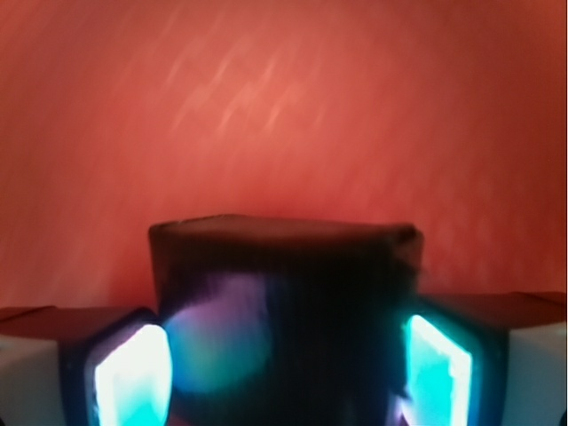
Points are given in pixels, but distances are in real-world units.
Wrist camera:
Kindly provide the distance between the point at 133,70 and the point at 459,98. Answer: 86 millimeters
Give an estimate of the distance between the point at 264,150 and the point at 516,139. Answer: 73 millimeters
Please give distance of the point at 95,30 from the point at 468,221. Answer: 110 millimeters
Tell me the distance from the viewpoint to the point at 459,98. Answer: 76 millimeters
